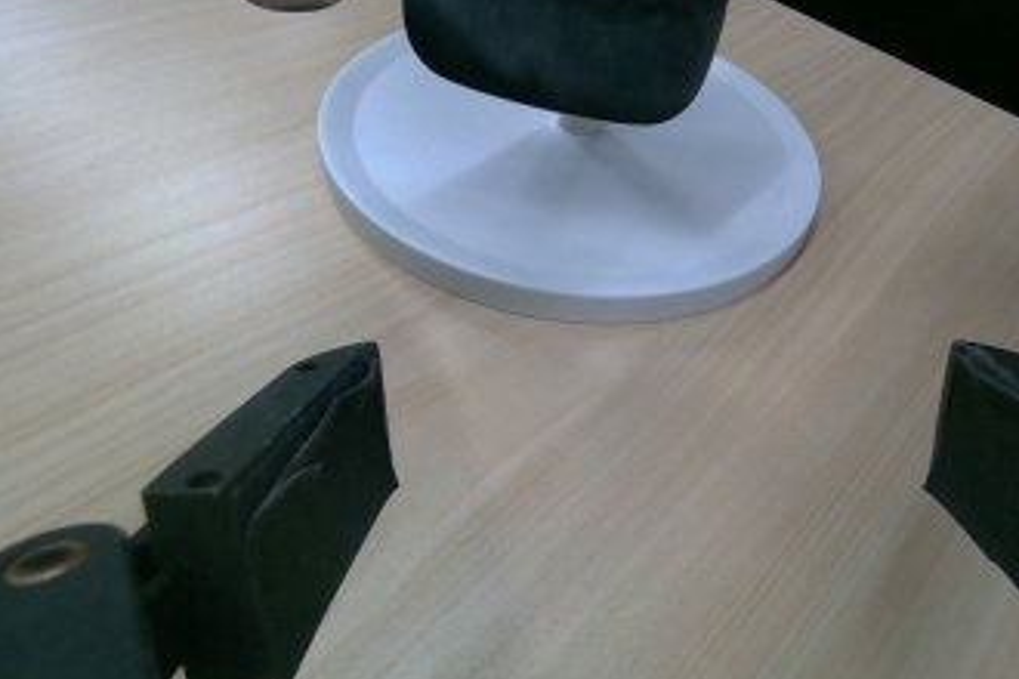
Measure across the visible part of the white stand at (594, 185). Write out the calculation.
Physical size ~ 18.9 cm
Edges: (325, 165), (817, 203)
Size in the image = sqrt((817 - 325)**2 + (203 - 165)**2) = 493 px
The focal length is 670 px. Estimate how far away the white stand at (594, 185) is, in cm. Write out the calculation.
Depth = focal length * physical size / size in the image = 670 * 18.9 / 493 = 25.7 cm
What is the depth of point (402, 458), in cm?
18.2
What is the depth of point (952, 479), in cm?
9.2
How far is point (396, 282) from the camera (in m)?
0.224
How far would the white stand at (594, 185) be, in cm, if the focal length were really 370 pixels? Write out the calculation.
Depth = focal length * physical size / size in the image = 370 * 18.9 / 493 = 14.2 cm
